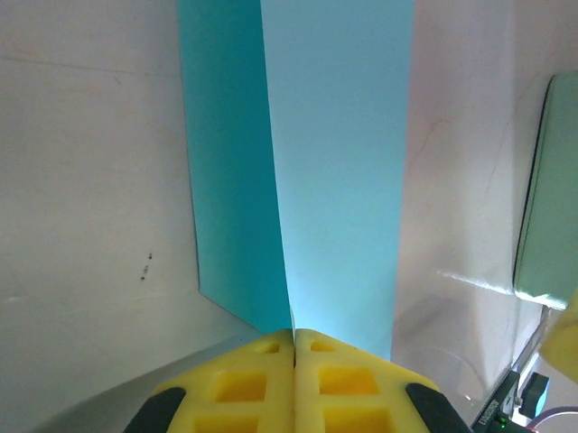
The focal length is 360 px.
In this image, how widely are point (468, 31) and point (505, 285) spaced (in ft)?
0.802

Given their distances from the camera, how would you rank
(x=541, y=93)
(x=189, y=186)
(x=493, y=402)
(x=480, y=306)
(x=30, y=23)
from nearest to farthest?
(x=30, y=23)
(x=189, y=186)
(x=480, y=306)
(x=541, y=93)
(x=493, y=402)

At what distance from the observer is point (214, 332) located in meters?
0.100

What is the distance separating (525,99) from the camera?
0.276m

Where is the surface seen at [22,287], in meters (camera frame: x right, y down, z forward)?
(-0.050, 0.013, 0.066)

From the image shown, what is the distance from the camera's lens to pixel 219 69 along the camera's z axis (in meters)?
0.082

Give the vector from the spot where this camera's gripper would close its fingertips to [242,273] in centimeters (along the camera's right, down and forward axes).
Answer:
(-1.4, -1.9, 0.2)

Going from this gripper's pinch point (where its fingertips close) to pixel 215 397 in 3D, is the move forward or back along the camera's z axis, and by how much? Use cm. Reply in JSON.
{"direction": "back", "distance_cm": 2.6}

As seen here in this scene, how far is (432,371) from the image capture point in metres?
0.232

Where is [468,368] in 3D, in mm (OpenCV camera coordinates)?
(148, 126, 291)

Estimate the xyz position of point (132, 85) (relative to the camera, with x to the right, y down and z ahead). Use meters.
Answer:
(-0.033, -0.027, 0.074)

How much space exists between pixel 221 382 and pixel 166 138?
54 mm

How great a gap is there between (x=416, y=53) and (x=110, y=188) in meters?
0.135

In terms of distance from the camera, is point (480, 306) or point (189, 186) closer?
point (189, 186)

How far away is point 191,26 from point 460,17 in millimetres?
153

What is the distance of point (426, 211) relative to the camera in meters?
0.183

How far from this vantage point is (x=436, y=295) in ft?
0.700

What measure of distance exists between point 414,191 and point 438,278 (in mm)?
70

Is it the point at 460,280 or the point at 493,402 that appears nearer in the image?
the point at 460,280

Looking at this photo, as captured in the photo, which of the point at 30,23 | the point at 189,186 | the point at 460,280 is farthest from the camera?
the point at 460,280

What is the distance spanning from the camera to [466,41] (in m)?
0.184

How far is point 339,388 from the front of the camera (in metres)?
0.073

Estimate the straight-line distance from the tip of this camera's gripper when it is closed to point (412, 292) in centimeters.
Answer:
11.4

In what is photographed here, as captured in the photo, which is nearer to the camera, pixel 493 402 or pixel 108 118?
pixel 108 118

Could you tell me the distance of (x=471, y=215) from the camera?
9.17 inches

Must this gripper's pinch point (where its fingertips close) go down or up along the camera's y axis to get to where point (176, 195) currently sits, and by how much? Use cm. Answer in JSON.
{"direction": "up", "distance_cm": 4.0}

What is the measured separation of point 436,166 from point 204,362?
146 millimetres
